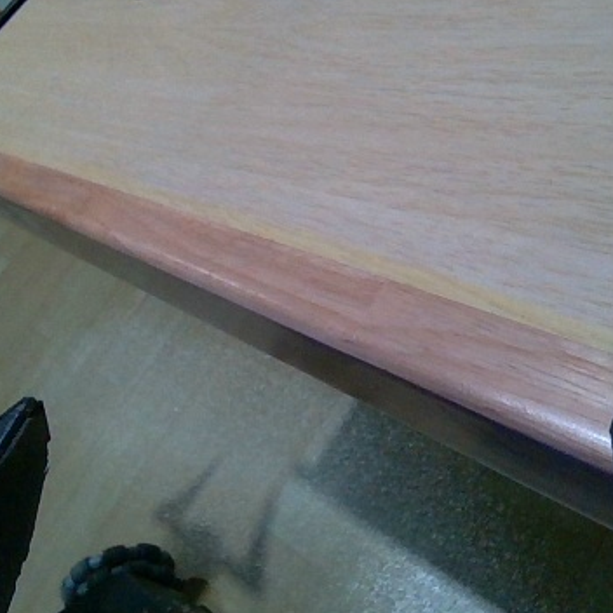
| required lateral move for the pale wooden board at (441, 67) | Right |
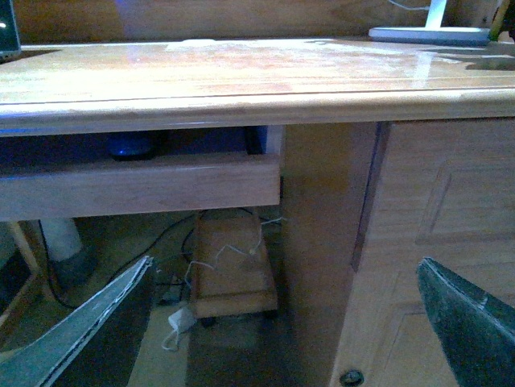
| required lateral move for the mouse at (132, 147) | Left |
